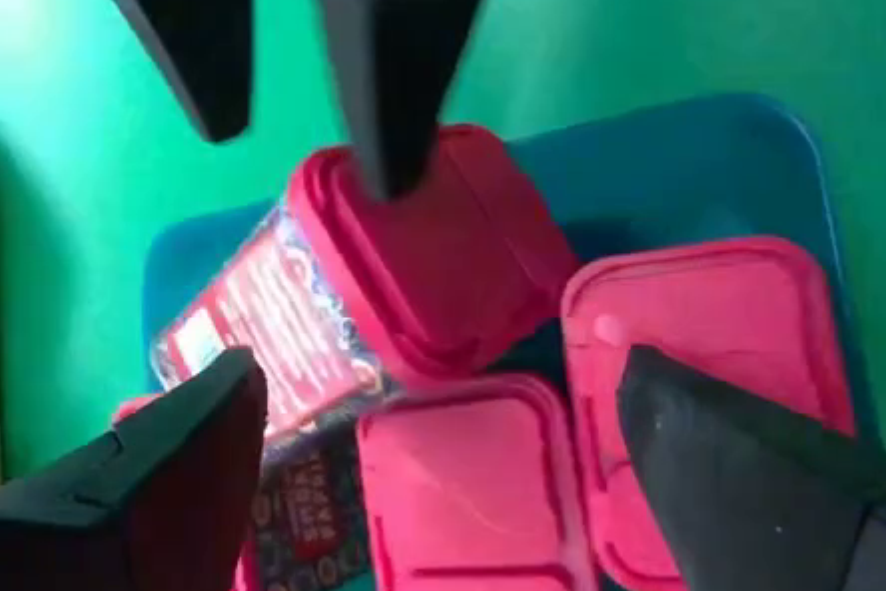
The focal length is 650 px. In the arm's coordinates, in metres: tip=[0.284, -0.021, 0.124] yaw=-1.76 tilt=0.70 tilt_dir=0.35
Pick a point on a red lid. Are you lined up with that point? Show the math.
Red lid: pixel (469, 480)
Spot straight below the gripper: (442, 380)
Gap right in the image ≈ -0.005 m (as if seen from straight overhead; perspective puts the point's pixel right of the landing spot)
Gap up in the image ≈ -0.018 m
Image right, in the arm's axes = (cos(yaw), sin(yaw)) = (cos(-1.76), sin(-1.76)) = (-0.188, -0.982)
Image up, in the arm's axes = (-sin(yaw), cos(yaw)) = (0.982, -0.188)
Move = gap right × image right + gap up × image up = -0.005 × (-0.188, -0.982) + (-0.018) × (0.982, -0.188) = (-0.017, 0.008) m
New position = tip + move = (0.284, -0.021) + (-0.017, 0.008) = (0.267, -0.013) m
Distance to move = √((-0.017)² + 0.008²) = 0.019 m
Lined up (within 0.02 m)? 0.019 < 0.02, so yes
